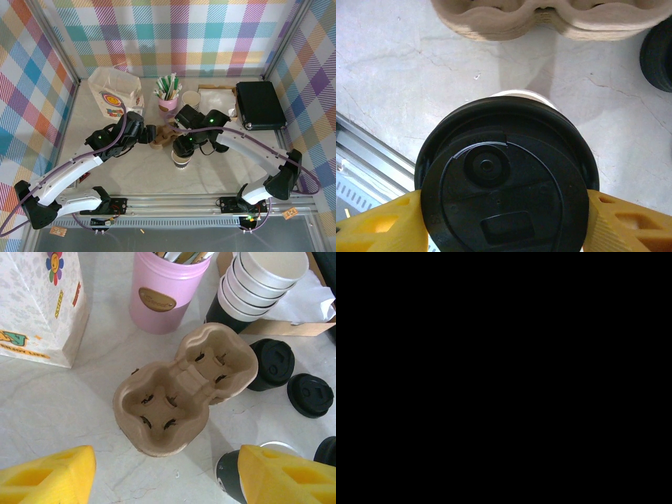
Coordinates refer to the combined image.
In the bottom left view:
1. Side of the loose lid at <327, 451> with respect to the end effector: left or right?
right
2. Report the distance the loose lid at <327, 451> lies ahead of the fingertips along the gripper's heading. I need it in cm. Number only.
4.8
